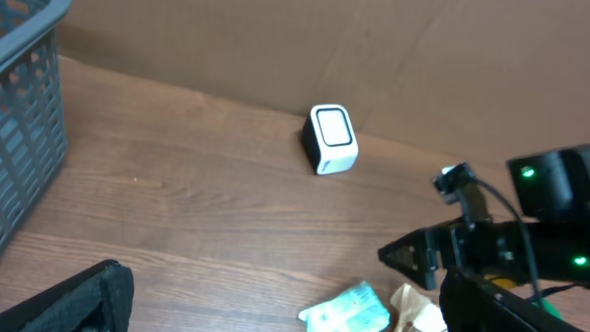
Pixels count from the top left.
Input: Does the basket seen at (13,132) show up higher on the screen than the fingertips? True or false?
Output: True
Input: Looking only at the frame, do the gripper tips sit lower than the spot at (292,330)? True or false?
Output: False
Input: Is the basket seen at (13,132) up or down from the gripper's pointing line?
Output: Down
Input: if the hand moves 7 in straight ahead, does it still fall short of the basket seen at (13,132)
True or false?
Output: True
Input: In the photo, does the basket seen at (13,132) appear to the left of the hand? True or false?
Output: True
